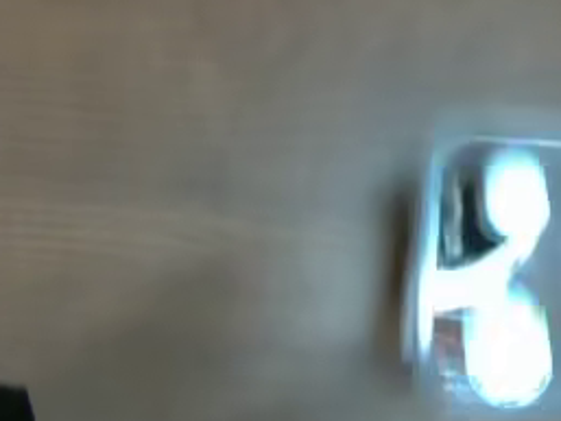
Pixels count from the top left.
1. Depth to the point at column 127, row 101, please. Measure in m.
0.429 meters or so.
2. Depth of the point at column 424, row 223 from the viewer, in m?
The depth is 0.342 meters.
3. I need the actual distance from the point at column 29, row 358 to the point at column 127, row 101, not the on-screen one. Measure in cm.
Looks like 15.4 centimeters.
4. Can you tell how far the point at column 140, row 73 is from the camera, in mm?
The depth is 432 millimeters.
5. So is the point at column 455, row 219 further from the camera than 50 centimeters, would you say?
No
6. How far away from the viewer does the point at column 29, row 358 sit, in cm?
41.1 centimeters, roughly.
